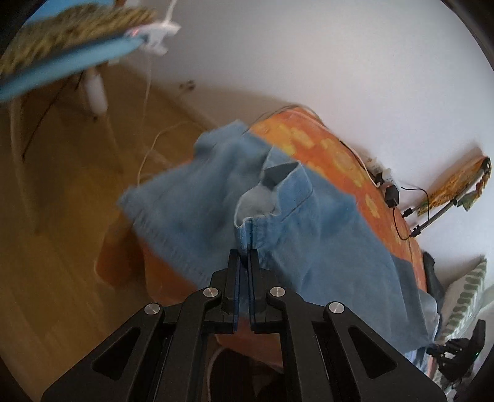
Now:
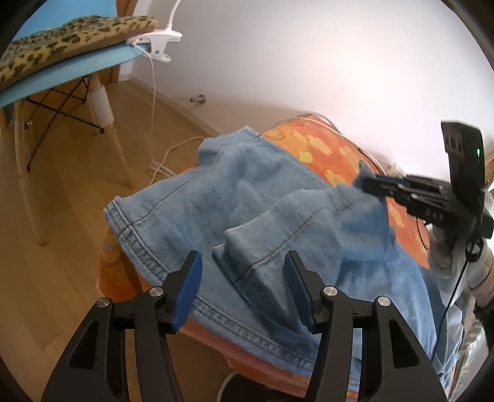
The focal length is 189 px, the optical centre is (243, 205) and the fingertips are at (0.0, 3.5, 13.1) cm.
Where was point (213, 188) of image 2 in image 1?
[210, 179]
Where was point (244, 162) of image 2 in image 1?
[235, 156]
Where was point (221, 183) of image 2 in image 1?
[216, 175]
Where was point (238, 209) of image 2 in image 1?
[229, 195]
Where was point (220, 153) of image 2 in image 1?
[215, 149]
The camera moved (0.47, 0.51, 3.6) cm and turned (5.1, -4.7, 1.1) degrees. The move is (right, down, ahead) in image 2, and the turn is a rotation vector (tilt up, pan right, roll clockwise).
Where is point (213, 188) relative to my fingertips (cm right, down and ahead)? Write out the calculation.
Match in image 1: (210, 179)
Lens distortion: too large to triangulate
Depth ≈ 14.7 cm
Right of the camera = (x - centre x) × depth / focal length = (213 - 243) × 14.7 / 189 = -2.3 cm
Down from the camera = (y - centre y) × depth / focal length = (188 - 205) × 14.7 / 189 = -1.3 cm
Offset = (right, down, depth) - fingertips = (-2.3, -1.3, 14.7) - (0.0, 3.5, 13.1) = (-2.3, -4.8, 1.6) cm
Between the fingers? no
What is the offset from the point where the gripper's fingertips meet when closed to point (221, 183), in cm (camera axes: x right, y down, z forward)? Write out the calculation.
Match in image 1: (216, 175)
Lens distortion: too large to triangulate
Depth ≈ 15.3 cm
Right of the camera = (x - centre x) × depth / focal length = (221 - 243) × 15.3 / 189 = -1.8 cm
Down from the camera = (y - centre y) × depth / focal length = (183 - 205) × 15.3 / 189 = -1.8 cm
Offset = (right, down, depth) - fingertips = (-1.8, -1.8, 15.3) - (0.0, 3.5, 13.1) = (-1.8, -5.3, 2.2) cm
Between the fingers? no
